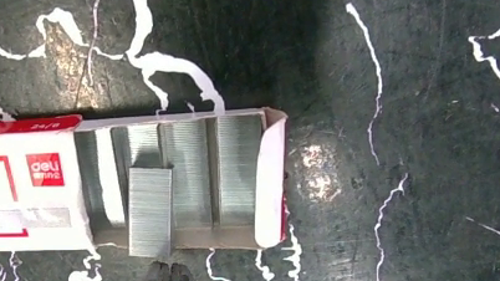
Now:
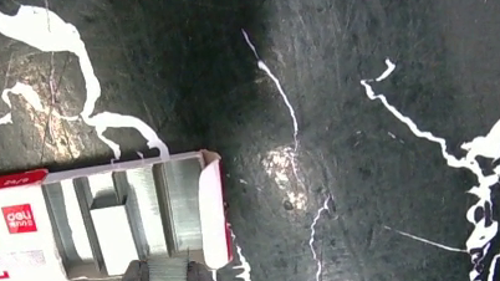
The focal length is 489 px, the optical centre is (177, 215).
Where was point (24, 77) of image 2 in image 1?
[64, 2]
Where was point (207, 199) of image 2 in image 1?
[265, 167]
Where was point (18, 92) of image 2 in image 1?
[55, 20]
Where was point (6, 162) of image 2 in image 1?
[35, 103]
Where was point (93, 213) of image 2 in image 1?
[131, 172]
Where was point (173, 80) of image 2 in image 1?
[240, 18]
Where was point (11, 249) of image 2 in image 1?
[33, 204]
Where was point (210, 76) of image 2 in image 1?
[286, 17]
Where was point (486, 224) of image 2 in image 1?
out of view
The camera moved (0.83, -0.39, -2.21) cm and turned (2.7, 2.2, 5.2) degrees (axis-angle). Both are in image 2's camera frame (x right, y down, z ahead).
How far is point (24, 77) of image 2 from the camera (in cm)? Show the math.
Match in image 1: (64, 2)
Lens distortion: small
With the camera's turn undone = (64, 2) rotated by (-2.7, -2.2, -5.2) degrees = (29, 39)
Shift in y = 39 - 77 = -38 px
Pixels from centre = 39 - 215 = -176 px
Depth = (focal length * move down - pixels from centre * move ahead) / shift = (489 * (-0.39) - (-176) * (-2.21)) / (-38) = (-190.71 - 388.96) / (-38) = -579.67 / (-38) = 15.3 cm
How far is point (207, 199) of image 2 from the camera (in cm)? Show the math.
Match in image 1: (265, 167)
Lens distortion: small
With the camera's turn undone = (265, 167) rotated by (-2.7, -2.2, -5.2) degrees = (242, 184)
Shift in x = 242 - 207 = 35 px
Pixels from centre = 242 - 177 = 65 px
Depth = (focal length * move right - pixels from centre * move ahead) / shift = (489 * 0.83 - 65 * (-2.21)) / 35 = (405.87 - (-143.65)) / 35 = 549.52 / 35 = 15.7 cm
